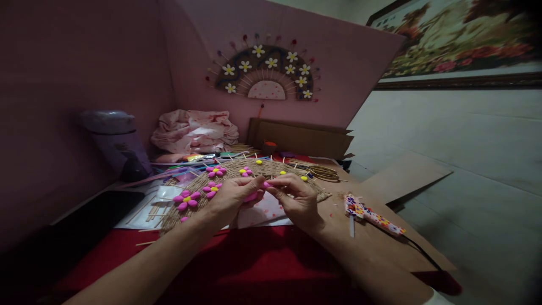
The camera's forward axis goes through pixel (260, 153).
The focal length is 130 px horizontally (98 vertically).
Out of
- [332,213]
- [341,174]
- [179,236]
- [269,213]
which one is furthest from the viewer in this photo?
[341,174]

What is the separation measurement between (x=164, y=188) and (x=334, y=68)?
736 millimetres

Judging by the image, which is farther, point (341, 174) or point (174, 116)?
point (341, 174)

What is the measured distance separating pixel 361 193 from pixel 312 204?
163.5 centimetres

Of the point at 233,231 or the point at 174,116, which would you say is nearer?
the point at 233,231

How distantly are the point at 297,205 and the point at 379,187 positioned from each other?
154.0 cm

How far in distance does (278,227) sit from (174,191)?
0.262m

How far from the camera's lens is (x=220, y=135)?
1.641 feet

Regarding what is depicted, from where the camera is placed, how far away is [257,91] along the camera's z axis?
0.499 m

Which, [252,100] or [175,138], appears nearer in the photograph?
[175,138]

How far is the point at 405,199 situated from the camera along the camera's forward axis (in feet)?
3.609

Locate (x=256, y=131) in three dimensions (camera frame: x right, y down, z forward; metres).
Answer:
(-0.018, -0.133, 0.608)

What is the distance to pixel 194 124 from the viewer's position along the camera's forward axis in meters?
0.458

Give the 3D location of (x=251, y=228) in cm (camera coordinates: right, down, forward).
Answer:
(-1.8, 19.7, 26.1)

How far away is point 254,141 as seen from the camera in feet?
2.086

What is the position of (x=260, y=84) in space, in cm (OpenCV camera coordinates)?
(0.1, -33.4, 48.2)

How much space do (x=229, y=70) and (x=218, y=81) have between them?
0.059 metres

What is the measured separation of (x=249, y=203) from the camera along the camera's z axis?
0.232m

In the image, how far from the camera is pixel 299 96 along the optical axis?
0.528m

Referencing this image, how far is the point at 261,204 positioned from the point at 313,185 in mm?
180

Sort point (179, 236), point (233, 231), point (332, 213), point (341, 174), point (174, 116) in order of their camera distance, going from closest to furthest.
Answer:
1. point (179, 236)
2. point (233, 231)
3. point (332, 213)
4. point (174, 116)
5. point (341, 174)

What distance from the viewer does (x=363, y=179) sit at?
55.76 inches

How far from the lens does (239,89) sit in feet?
1.639
